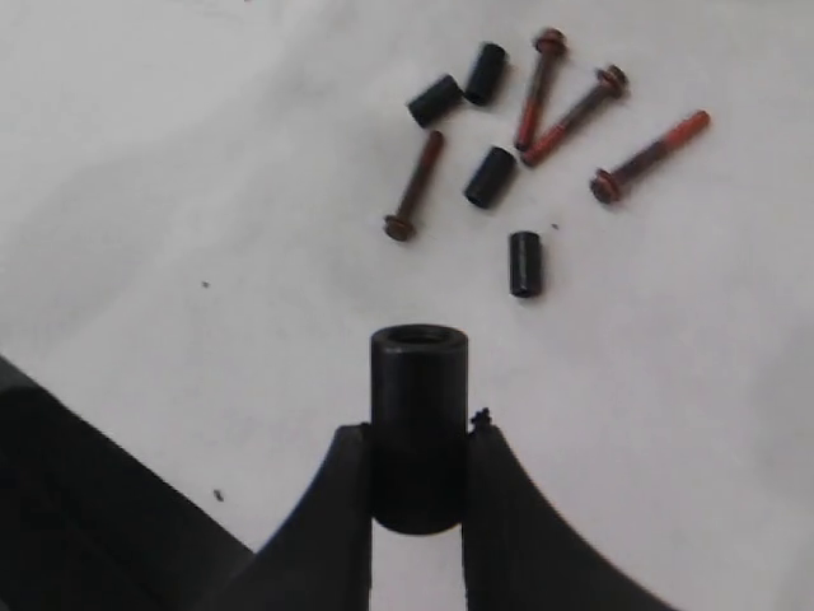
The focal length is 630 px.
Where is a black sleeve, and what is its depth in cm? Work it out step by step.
Position in the image: (420, 406)
Opposite edges: (418, 325), (418, 535)
Size in the image = 535 - 325 = 210 px
True size ≈ 3.7 cm
Distance = focal length * true size / size in the image = 630 * 3.7 / 210 = 11.1 cm
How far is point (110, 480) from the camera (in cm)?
41.5
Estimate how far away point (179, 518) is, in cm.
39.2
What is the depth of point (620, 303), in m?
0.346
